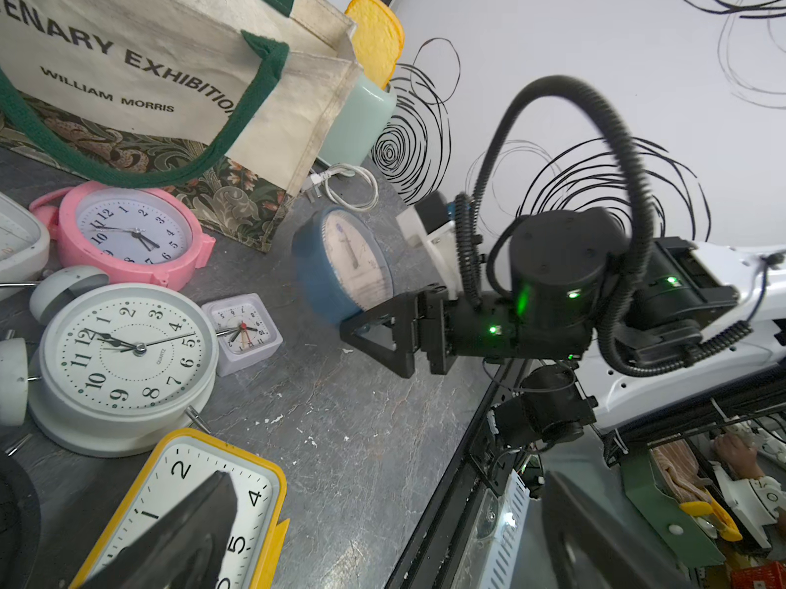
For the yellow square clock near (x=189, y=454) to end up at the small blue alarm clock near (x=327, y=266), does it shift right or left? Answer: right
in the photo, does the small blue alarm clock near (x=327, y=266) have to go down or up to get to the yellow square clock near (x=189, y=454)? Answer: down
